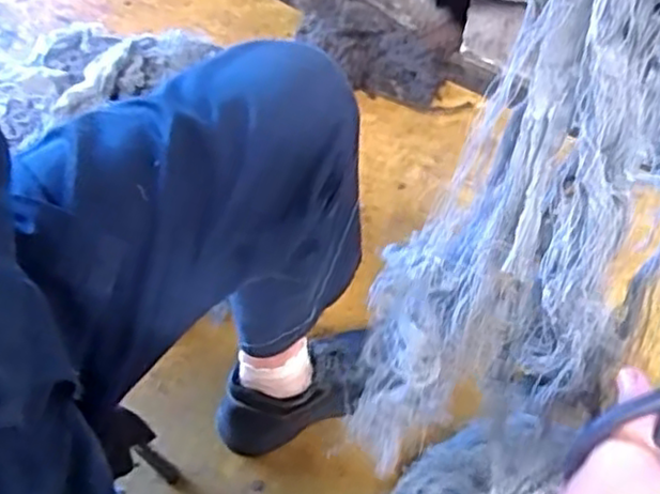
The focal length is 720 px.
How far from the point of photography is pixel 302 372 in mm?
834

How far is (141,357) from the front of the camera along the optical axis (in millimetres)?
579

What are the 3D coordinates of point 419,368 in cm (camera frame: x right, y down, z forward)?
(6.0, 8.1, 46.9)

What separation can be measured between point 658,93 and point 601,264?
93 mm

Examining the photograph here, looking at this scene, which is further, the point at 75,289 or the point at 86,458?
the point at 75,289

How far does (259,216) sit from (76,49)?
63.1 centimetres

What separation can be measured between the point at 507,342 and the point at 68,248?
0.31 metres

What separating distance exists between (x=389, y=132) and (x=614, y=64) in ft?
3.06

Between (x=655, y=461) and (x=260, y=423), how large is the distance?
57.0 centimetres

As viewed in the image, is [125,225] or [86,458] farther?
[125,225]

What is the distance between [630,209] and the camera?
0.37 meters

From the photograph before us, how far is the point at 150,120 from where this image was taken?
1.825ft

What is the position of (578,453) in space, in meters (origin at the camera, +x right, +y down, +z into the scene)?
(0.125, 0.105, 0.352)

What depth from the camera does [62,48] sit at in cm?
105.5

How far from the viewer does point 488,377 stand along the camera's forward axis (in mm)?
486

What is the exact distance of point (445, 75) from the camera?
136.8 cm

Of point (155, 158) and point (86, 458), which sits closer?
point (86, 458)

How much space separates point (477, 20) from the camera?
132.7cm

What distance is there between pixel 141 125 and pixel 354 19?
95.6 centimetres

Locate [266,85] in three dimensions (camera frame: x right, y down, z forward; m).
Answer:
(-0.049, -0.128, 0.572)

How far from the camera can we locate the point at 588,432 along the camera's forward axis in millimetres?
353
